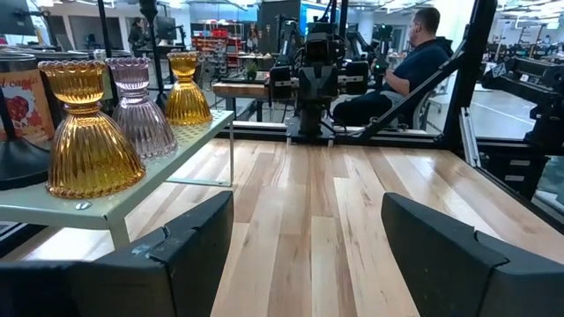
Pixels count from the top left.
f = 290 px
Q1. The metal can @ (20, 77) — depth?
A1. Close to 0.257 metres.

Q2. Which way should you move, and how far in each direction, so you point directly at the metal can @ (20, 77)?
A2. That's 0.251 metres left and 0.039 metres up.

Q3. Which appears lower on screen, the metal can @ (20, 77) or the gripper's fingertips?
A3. In the photo, the gripper's fingertips appear lower than the metal can @ (20, 77).

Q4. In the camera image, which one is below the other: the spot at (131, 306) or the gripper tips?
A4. The spot at (131, 306) appears below the gripper tips in the camera image.

